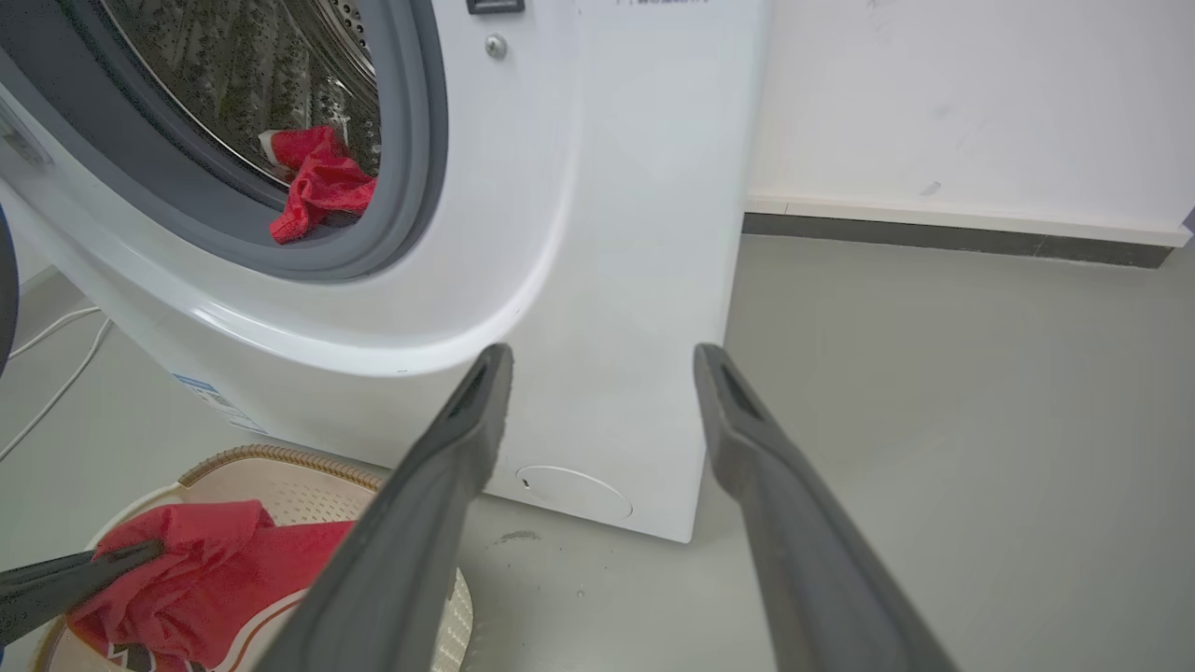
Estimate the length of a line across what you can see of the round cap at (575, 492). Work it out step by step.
Physical size ≈ 11.5 cm
Edges: (517, 474), (632, 510)
Size in the image = sqrt((632 - 517)^2 + (510 - 474)^2) = 121 px
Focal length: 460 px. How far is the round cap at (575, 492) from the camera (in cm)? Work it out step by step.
Distance = focal length * physical size / size in the image = 460 * 11.5 / 121 = 43.7 cm
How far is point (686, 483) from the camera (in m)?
0.365
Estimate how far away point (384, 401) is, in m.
0.404
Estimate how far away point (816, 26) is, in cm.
61.9
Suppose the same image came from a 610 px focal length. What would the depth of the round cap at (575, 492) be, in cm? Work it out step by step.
Distance = focal length * physical size / size in the image = 610 * 11.5 / 121 = 58.0 cm
